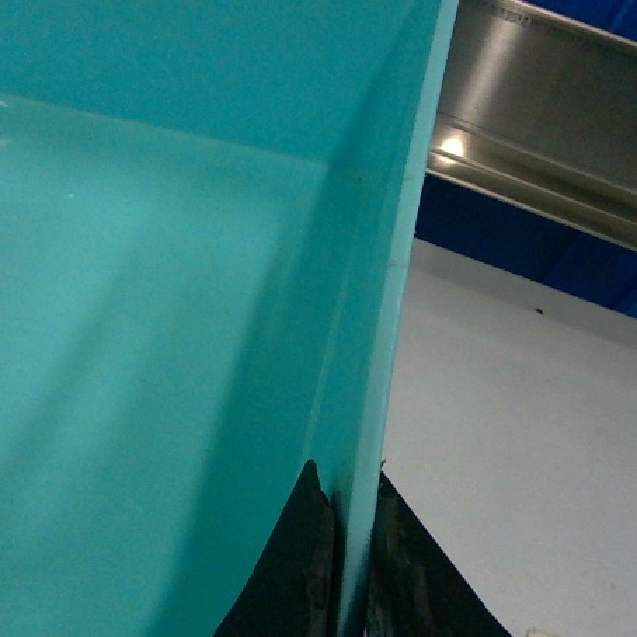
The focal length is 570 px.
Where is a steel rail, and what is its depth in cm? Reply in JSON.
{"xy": [574, 126], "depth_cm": 31.7}
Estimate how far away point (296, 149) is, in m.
0.231
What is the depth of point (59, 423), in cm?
18.8
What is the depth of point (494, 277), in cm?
42.9
